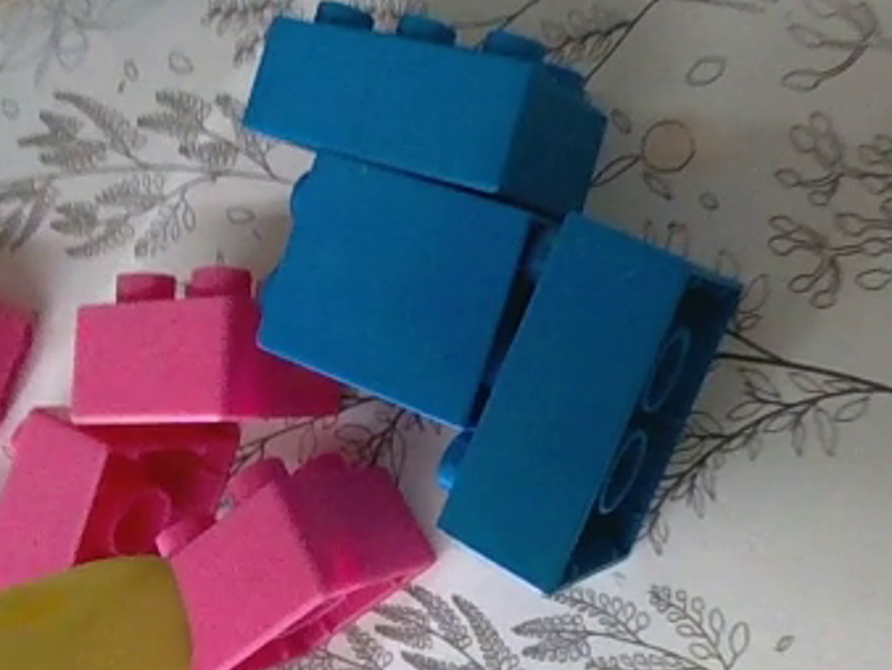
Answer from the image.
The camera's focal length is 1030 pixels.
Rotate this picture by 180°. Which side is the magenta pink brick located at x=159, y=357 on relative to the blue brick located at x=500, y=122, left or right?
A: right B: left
A
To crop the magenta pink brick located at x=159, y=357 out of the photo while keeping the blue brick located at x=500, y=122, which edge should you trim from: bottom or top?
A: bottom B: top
A
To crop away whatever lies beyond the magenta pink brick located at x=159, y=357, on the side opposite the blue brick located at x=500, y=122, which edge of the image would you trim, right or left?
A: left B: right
A
